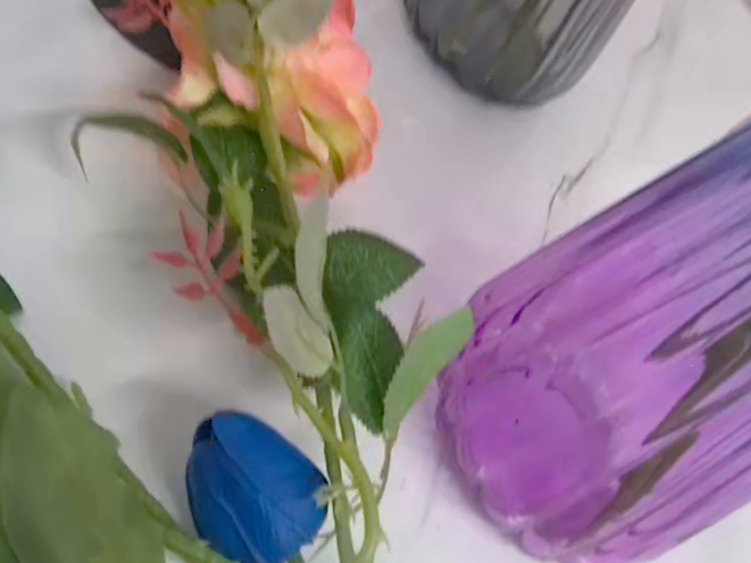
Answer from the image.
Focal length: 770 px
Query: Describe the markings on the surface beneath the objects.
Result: It is whitish with thin grey veins, like marble.
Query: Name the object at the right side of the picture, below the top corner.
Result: A purple ribbed glass vase
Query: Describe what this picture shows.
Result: Artificial-looking flowers and leafy stems lie on a pale marbled surface beside ribbed glass vessels.
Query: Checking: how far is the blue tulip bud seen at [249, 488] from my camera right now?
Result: 20.2 cm
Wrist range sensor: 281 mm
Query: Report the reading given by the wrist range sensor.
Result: The wrist range sensor reads 281 mm.
